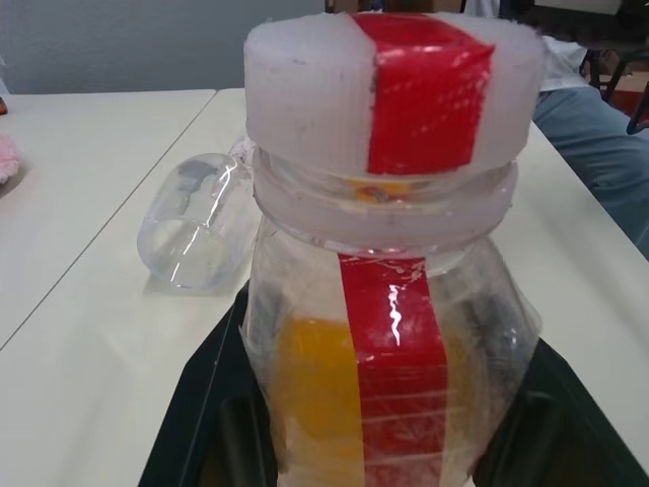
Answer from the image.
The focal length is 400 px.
3D distance between point column 408, row 458 and point column 93, row 212 (cm) = 36
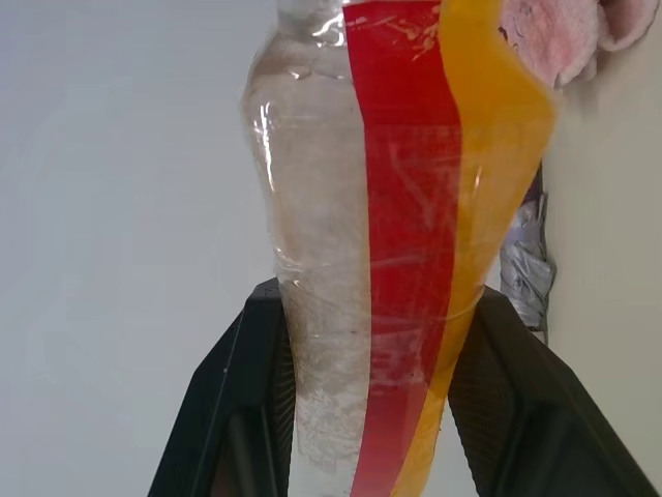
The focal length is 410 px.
3D distance between point column 278, row 114 and point column 307, row 233 (cm) = 2
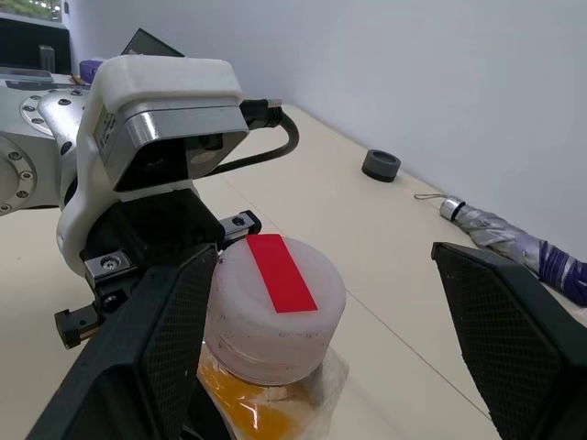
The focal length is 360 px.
3D distance between point column 491, row 271 and point column 392, row 175 (cm) = 62
